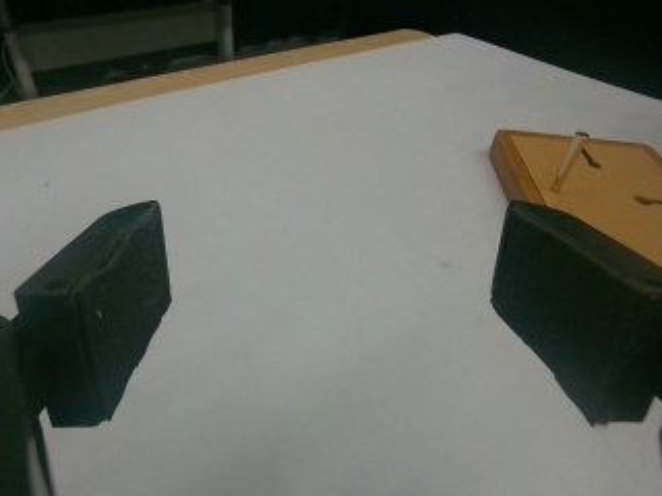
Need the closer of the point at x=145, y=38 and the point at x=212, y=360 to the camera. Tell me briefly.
Going with the point at x=212, y=360.

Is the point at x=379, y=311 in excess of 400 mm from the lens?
no

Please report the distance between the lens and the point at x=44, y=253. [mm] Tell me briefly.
234 mm, roughly.

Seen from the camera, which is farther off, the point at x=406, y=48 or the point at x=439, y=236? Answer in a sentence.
The point at x=406, y=48 lies farther out.

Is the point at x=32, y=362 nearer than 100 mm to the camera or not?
yes

